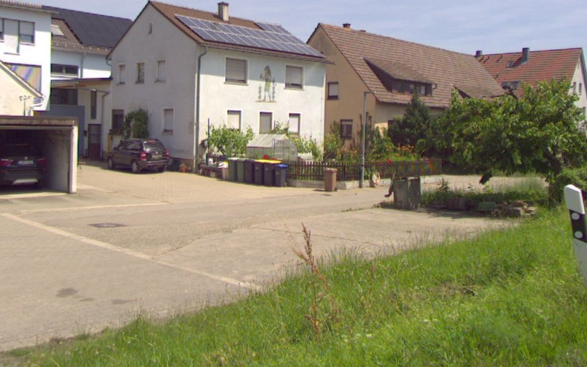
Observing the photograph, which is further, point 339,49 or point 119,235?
point 339,49

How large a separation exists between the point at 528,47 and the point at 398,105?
35409 millimetres

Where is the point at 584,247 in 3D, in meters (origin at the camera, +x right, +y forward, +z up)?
(3.47, 7.63, -0.72)

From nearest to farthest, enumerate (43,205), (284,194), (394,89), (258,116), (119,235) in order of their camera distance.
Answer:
1. (119,235)
2. (43,205)
3. (284,194)
4. (258,116)
5. (394,89)

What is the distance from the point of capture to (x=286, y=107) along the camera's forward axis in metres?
34.9

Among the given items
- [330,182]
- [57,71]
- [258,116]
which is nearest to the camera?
[330,182]

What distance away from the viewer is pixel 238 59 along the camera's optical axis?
31901mm

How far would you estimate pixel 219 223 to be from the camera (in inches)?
561

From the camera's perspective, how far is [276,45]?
34.0 meters

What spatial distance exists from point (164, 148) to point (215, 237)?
18231 millimetres

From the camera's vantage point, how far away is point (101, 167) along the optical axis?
31.5m

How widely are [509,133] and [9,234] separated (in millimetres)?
12684

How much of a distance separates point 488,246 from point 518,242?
115 centimetres

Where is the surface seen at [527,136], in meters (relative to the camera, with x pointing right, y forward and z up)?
(6.04, 16.15, 1.23)

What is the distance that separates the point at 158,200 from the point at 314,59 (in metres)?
19.8

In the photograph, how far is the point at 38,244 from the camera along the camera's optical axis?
10.5m

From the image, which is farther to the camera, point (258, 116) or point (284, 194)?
point (258, 116)

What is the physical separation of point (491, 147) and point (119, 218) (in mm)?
10234

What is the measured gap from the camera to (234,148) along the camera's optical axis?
30676 millimetres

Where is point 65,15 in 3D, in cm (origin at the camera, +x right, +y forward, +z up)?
(-1654, 3990, 1172)

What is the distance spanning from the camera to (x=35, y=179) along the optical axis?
1869 centimetres

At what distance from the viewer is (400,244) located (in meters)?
11.4
